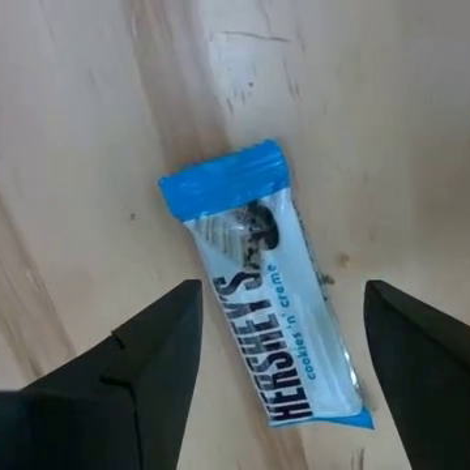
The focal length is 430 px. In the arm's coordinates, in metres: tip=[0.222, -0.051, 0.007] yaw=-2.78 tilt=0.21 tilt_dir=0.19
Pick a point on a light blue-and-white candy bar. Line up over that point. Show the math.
Light blue-and-white candy bar: pixel (272, 317)
Spot straight below the gripper: (297, 293)
Error right in the picture: about -0.007 m
Error up in the picture: about -0.008 m
Picture right, in the arm's axes = (cos(yaw), sin(yaw)) = (cos(-2.78), sin(-2.78)) = (-0.935, -0.354)
Picture up, in the arm's axes = (-sin(yaw), cos(yaw)) = (0.354, -0.935)
Move = error right * picture right + error up * picture up = -0.007 * (-0.935, -0.354) + (-0.008) * (0.354, -0.935) = (0.004, 0.010) m
New position = tip + move = (0.222, -0.051) + (0.004, 0.010) = (0.226, -0.041) m
Distance to move = sqrt(0.004^2 + 0.010^2) = 0.011 m
Lined up before moving (within 0.02 m)? 0.011 < 0.02, so yes
